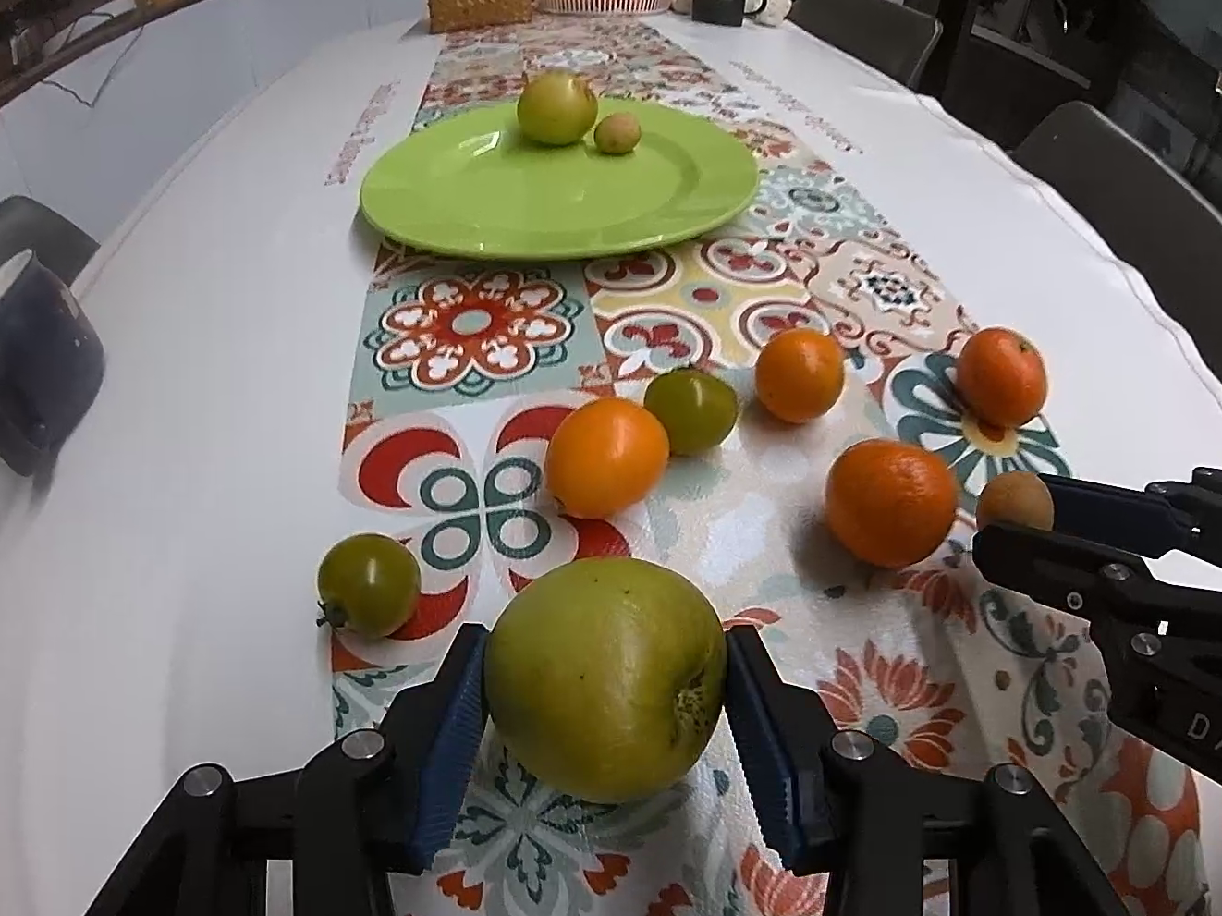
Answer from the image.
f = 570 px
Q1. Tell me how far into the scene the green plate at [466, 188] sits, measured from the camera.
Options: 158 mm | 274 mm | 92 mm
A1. 274 mm

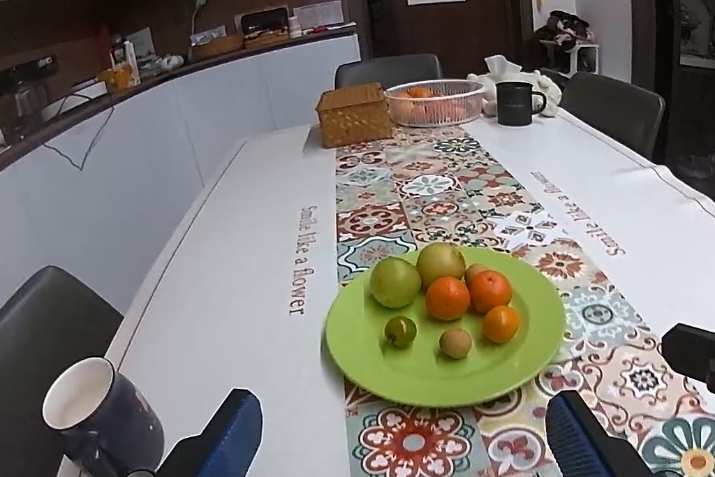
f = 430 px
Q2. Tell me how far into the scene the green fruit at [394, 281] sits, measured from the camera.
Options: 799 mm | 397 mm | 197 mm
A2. 397 mm

